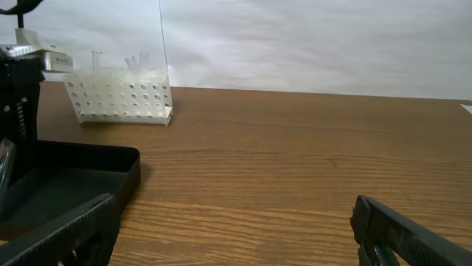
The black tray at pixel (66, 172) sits 14 inches from the gripper's fingertips.
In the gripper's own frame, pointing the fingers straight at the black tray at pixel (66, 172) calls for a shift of 10 inches to the left and 6 inches down.
